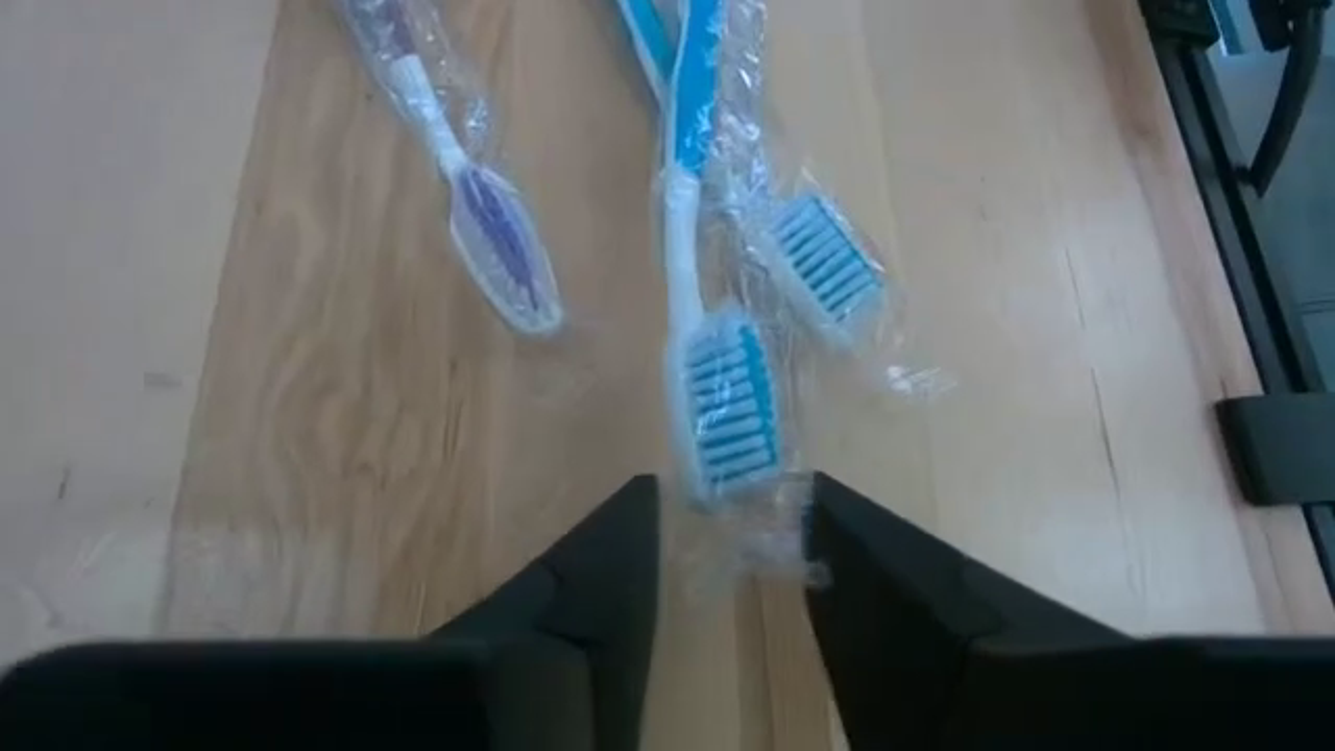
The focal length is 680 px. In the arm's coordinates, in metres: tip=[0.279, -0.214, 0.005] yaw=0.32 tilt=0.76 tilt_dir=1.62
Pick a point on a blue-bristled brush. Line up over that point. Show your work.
Blue-bristled brush: pixel (726, 407)
Where the gripper would land: (734, 499)
Gap right in the picture ≈ -0.004 m
Gap up in the picture ≈ 0.012 m
Picture right, in the arm's axes = (cos(yaw), sin(yaw)) = (cos(0.32), sin(0.32)) = (0.949, 0.315)
Picture up, in the arm's axes = (-sin(yaw), cos(yaw)) = (-0.315, 0.949)
Move = gap right * picture right + gap up * picture up = -0.004 * (0.949, 0.315) + 0.012 * (-0.315, 0.949) = (-0.008, 0.010) m
New position = tip + move = (0.279, -0.214) + (-0.008, 0.010) = (0.271, -0.204) m
Distance to move = sqrt((-0.008)^2 + 0.010^2) = 0.013 m
Lined up before moving (within 0.02 m)? 0.013 < 0.02, so yes
